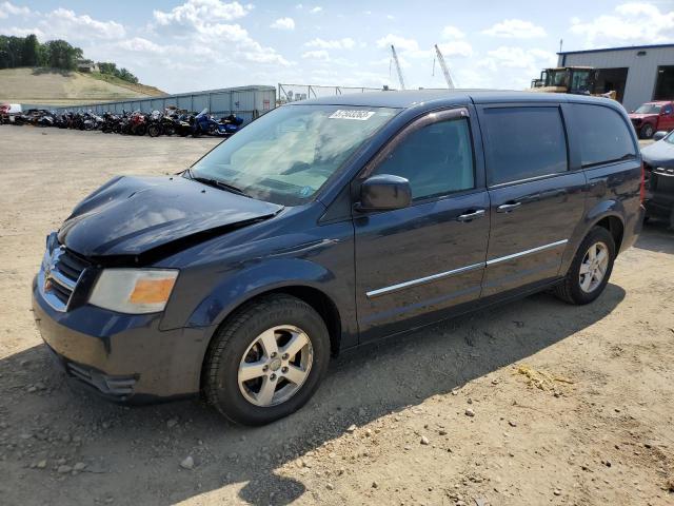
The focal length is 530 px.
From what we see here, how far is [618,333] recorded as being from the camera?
4289 mm

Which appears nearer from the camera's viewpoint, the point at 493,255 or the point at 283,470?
the point at 283,470

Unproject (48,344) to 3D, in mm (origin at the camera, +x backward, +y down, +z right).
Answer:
(-2807, 481, -1519)

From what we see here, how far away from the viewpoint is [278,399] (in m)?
2.98

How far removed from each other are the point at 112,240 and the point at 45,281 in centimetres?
57

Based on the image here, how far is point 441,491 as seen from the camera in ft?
8.34

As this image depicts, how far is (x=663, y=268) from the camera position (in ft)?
19.6

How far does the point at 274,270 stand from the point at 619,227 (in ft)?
11.8

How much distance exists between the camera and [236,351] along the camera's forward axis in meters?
2.69

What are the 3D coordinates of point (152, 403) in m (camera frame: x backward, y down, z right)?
(-2.62, 0.74, -0.91)

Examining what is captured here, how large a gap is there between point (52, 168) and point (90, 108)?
5074 centimetres

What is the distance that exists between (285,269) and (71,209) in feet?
20.9

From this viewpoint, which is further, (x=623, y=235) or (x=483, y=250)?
(x=623, y=235)

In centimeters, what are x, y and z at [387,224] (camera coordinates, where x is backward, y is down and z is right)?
(-315, -17, 30)

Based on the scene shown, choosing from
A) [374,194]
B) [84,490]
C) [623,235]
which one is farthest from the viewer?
[623,235]

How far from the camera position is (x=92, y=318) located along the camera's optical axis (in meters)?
2.50

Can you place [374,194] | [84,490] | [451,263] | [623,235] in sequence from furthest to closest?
[623,235] > [451,263] > [374,194] > [84,490]

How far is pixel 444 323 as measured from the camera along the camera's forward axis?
414 cm

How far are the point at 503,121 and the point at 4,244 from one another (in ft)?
17.9

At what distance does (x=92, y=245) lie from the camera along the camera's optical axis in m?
2.67

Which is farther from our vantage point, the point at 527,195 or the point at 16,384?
the point at 527,195

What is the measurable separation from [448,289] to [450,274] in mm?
108

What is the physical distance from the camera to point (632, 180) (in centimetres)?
480
